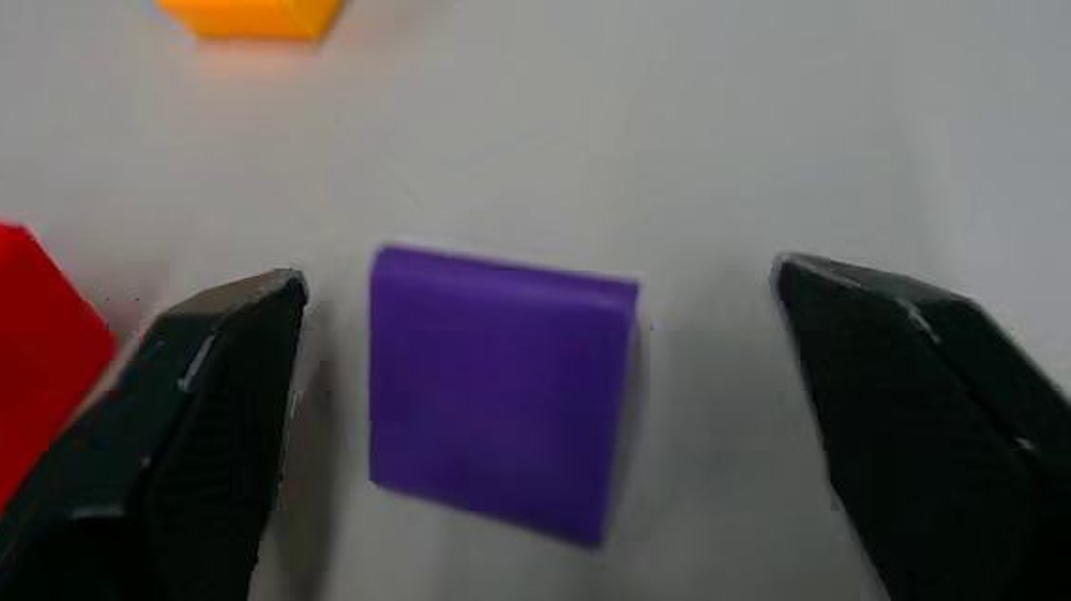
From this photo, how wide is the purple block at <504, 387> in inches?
approximately 1.2 inches
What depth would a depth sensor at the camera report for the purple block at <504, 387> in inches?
approximately 3.3 inches
